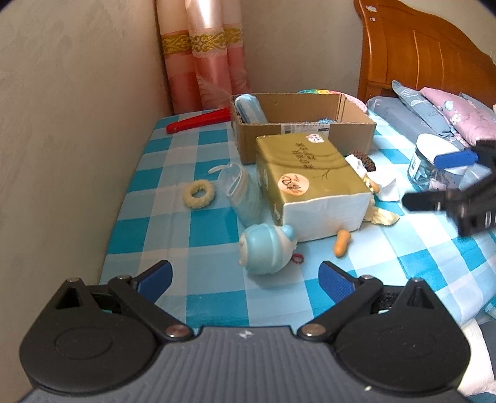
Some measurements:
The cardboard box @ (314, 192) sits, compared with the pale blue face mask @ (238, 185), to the right in the photo.
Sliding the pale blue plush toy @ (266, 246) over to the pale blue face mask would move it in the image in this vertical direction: up.
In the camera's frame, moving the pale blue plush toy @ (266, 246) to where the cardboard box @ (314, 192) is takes 46 mm to the right, 46 mm up and 18 mm forward.
